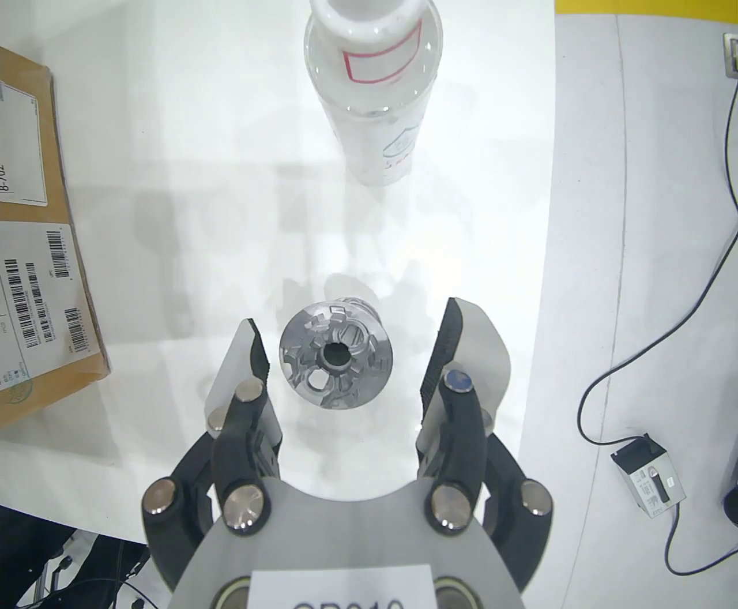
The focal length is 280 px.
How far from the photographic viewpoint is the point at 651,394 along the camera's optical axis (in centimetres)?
72.8

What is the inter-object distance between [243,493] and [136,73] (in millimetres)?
250

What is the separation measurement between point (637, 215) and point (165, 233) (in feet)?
3.291

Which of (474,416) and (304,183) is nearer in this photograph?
(474,416)

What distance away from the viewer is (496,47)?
150 millimetres

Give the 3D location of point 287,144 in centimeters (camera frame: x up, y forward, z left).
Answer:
(9.6, 17.1, 4.5)

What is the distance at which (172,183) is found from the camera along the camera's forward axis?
0.184 metres

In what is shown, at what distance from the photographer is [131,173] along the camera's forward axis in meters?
0.184

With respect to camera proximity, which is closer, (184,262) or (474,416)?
(474,416)

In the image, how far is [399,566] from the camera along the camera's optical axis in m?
0.054

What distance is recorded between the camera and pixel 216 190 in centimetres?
18.2

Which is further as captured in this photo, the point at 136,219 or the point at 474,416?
the point at 136,219

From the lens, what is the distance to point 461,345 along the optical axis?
85mm

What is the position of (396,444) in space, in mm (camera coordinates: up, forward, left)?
(-111, 210, -28)

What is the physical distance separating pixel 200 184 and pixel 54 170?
112mm

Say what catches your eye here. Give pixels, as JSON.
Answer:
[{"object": "metal spool", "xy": [337, 360]}]

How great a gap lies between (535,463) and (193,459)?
1.020 meters

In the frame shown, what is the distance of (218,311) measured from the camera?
0.202 m
